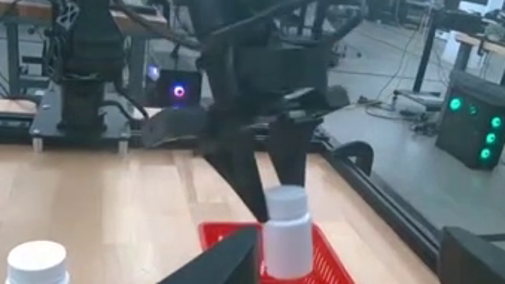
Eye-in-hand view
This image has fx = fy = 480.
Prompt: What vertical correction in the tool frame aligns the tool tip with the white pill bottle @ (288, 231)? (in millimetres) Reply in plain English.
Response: In the gripper's own frame, the vertical correction needed to align with the white pill bottle @ (288, 231) is 125 mm down.

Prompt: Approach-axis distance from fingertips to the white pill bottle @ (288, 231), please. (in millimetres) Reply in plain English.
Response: Ignoring sideways offset, the white pill bottle @ (288, 231) is ahead of the fingertips along the approach axis by 259 mm.

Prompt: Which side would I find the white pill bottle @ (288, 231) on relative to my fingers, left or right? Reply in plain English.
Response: Compared with the jaws, the white pill bottle @ (288, 231) is off to the left.

